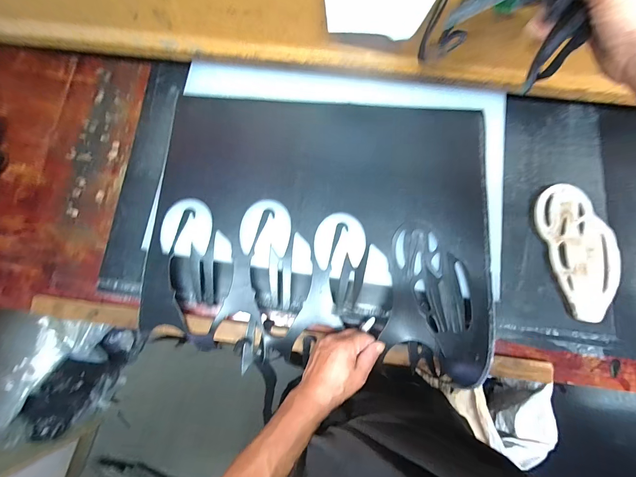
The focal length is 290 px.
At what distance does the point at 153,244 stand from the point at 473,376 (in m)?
0.56

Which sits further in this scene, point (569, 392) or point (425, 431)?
point (569, 392)

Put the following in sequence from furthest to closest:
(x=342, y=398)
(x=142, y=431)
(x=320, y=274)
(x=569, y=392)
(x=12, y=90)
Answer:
(x=142, y=431), (x=569, y=392), (x=12, y=90), (x=320, y=274), (x=342, y=398)

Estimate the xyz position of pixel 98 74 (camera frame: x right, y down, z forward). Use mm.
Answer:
(-433, -324, 575)

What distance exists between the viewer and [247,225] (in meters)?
0.50

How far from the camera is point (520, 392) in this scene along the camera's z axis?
88.6 centimetres

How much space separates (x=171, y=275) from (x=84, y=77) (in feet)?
1.46

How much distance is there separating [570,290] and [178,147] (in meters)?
0.71

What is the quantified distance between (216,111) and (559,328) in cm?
70.8

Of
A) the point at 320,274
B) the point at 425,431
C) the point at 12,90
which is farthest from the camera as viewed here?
the point at 12,90

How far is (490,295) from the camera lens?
472mm

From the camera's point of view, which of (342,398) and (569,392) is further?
(569,392)

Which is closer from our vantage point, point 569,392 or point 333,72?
point 333,72

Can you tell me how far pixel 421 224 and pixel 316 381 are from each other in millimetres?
298

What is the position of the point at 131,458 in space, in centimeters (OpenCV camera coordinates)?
(-78.6, 92.9, 123.2)

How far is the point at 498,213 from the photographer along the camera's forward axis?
50.0 cm

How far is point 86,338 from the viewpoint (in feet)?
3.37

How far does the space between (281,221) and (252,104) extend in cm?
23.2

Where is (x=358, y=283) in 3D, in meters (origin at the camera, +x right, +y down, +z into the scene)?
(0.066, 0.073, 0.474)

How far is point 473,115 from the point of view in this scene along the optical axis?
532mm

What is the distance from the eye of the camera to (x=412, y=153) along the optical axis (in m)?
0.52

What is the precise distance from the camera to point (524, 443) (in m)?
0.80

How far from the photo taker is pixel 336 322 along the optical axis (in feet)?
1.55
